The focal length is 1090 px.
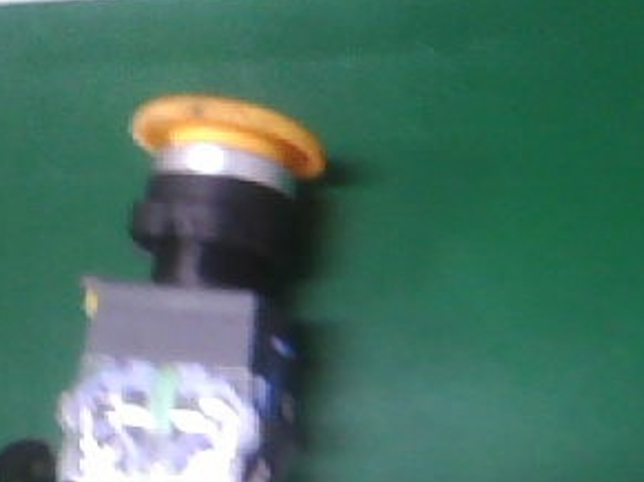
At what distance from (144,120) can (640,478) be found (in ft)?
0.393

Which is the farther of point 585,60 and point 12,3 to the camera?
point 12,3

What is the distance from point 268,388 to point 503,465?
0.047 meters

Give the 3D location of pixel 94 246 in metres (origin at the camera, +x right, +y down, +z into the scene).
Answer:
(-0.049, 0.001, 0.238)

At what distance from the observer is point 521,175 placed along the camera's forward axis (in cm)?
22.6

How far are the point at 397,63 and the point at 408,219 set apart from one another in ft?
0.122

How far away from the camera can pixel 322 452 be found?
0.705ft

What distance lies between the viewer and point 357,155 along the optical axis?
0.234m

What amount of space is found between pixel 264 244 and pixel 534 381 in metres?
0.059

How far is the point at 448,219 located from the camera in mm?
226

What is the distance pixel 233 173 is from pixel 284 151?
14mm

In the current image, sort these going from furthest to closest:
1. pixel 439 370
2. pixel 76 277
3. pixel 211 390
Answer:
pixel 76 277, pixel 439 370, pixel 211 390

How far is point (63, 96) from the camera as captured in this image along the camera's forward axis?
0.827ft

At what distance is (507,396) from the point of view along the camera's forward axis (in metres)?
0.212

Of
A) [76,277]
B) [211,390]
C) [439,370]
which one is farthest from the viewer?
[76,277]

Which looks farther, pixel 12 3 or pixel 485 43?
pixel 12 3

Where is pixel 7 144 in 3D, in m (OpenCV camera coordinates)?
(-0.070, -0.022, 0.250)

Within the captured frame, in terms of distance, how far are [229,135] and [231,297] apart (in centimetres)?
3.3

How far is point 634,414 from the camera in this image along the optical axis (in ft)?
0.676

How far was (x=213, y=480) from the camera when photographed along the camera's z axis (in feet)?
0.624

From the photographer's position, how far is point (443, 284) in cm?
22.1

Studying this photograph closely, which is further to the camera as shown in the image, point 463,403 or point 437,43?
point 437,43

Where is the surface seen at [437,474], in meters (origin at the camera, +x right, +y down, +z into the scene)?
(0.022, 0.045, 0.209)
